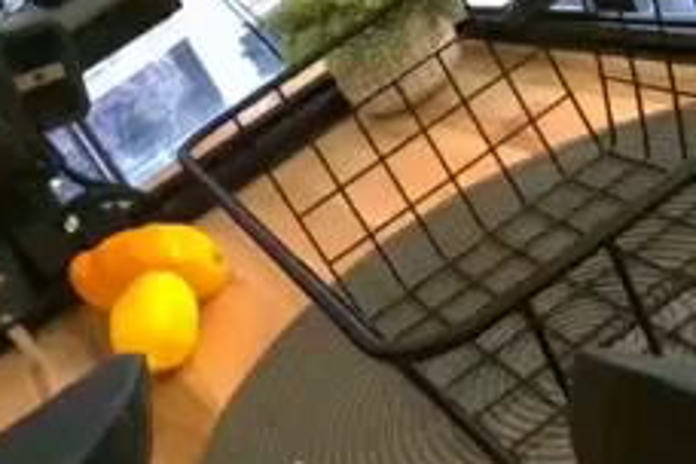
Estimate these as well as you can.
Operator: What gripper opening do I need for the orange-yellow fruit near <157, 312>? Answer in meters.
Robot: 0.049 meters
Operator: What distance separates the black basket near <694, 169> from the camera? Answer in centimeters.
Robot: 24.0 centimeters
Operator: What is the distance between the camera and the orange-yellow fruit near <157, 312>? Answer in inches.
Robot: 22.2 inches
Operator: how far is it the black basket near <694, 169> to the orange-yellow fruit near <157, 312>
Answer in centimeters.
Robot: 37.1 centimeters
